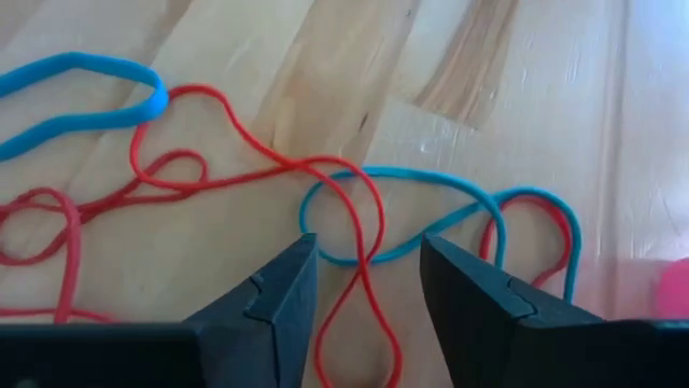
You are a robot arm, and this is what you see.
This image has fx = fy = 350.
In camera coordinates, the point at x=199, y=300 has a depth of 4 inches.
The point at x=26, y=229 appears at a camera distance of 4 inches.
Of the point at x=498, y=345 and the point at x=124, y=115, the one nearer the lens is the point at x=498, y=345.
From the viewpoint of this photo, the point at x=72, y=289 is 4 inches away.
Along the camera's viewing axis, the point at x=187, y=127 is 5 inches out.
From where the picture was taken, the point at x=646, y=156 is about 6 inches away.
